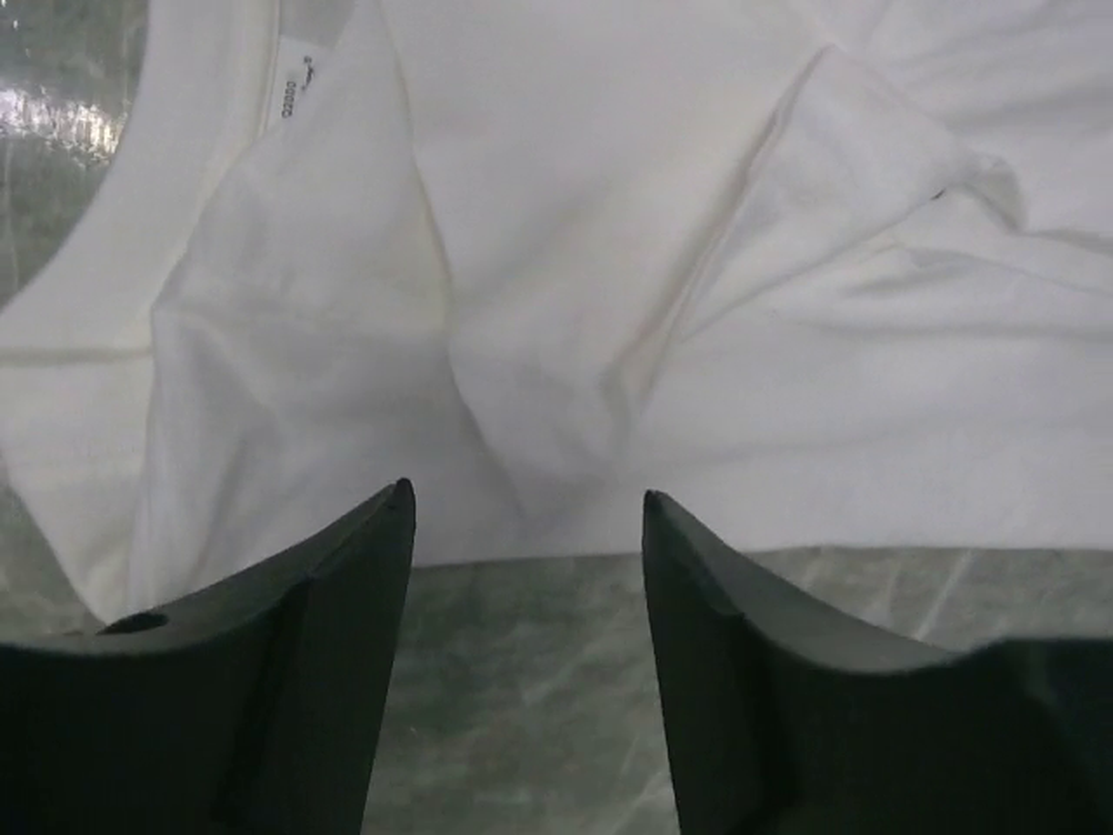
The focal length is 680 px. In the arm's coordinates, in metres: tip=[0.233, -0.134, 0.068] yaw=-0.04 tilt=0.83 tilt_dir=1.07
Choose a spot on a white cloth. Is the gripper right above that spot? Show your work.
White cloth: pixel (759, 260)
Going straight down, the gripper lands at: (448, 452)
Gap right in the image ≈ 0.110 m
Gap up in the image ≈ 0.059 m
Image right, in the arm's axes = (cos(yaw), sin(yaw)) = (cos(-0.04), sin(-0.04)) = (0.999, -0.040)
Image up, in the arm's axes = (-sin(yaw), cos(yaw)) = (0.040, 0.999)
Move = gap right × image right + gap up × image up = 0.110 × (0.999, -0.040) + 0.059 × (0.040, 0.999) = (0.112, 0.055) m
New position = tip + move = (0.233, -0.134) + (0.112, 0.055) = (0.345, -0.079) m
Length of the move = √(0.112² + 0.055²) = 0.125 m
Lined up (within 0.02 m)? 0.125 ≥ 0.02, so no
